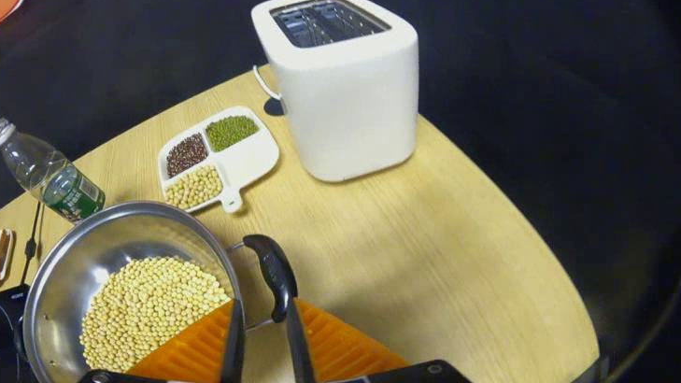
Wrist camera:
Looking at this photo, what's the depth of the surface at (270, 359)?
218 mm

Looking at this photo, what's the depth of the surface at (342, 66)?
207 mm

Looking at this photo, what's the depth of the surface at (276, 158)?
351 mm

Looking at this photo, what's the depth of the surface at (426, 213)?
294 mm

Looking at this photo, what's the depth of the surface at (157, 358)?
77 mm

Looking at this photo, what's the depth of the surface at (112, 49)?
396 mm

